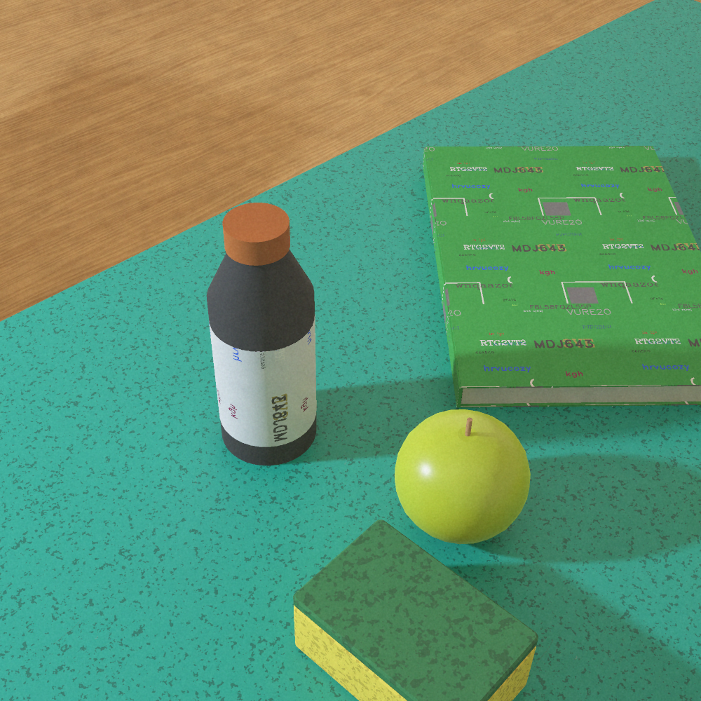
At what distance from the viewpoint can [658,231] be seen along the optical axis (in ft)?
2.149

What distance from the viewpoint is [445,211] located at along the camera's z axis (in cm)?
66.8

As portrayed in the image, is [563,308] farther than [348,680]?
Yes

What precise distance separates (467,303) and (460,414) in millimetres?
136

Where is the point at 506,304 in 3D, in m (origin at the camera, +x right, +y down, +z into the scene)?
(0.093, -0.027, 0.600)

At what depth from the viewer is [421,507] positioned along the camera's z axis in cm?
46.6

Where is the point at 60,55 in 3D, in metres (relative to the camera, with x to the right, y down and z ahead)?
(-0.663, -0.675, 2.308)

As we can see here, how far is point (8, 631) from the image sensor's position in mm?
457

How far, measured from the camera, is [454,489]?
1.495 feet

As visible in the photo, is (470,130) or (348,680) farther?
(470,130)

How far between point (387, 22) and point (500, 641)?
2238 millimetres

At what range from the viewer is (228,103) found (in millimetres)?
2162

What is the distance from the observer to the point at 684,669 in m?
0.447

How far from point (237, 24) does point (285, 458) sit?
6.887ft

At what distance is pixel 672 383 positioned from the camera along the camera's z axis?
0.554 metres

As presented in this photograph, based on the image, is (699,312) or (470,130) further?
(470,130)

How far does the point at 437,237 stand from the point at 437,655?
0.312 metres
